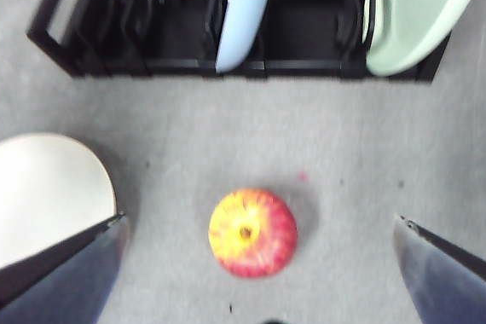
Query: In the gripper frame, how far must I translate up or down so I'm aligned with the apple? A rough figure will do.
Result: About 9 cm down.
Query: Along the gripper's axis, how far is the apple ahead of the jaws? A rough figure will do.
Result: Approximately 13 cm.
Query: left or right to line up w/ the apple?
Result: Should be left.
